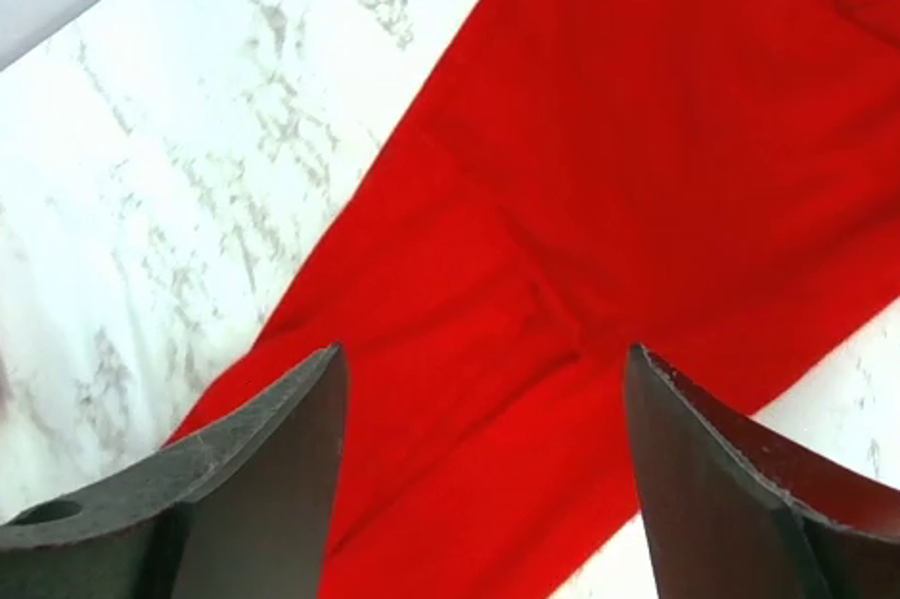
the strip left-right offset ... Right: 0.10 meters
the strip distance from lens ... 0.34 meters
